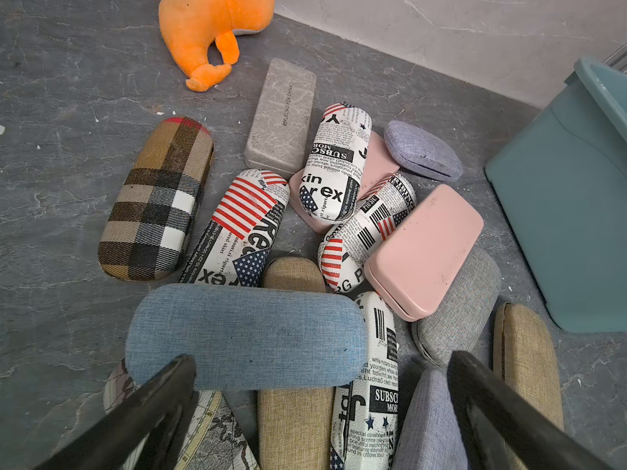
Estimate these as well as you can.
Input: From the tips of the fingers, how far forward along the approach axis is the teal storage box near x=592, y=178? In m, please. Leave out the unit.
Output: 0.229
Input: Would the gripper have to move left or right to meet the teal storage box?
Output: right
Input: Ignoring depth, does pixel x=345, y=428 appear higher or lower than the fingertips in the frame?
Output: lower
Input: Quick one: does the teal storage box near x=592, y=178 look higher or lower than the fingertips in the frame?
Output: higher
